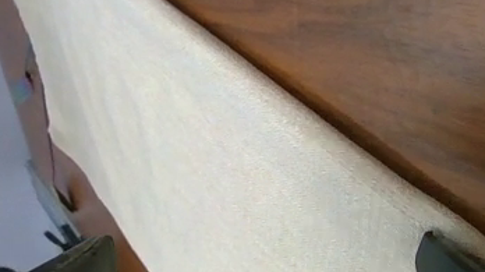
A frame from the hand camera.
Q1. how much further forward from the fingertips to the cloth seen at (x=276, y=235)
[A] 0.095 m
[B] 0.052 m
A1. B

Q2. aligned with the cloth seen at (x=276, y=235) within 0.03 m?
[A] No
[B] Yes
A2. A

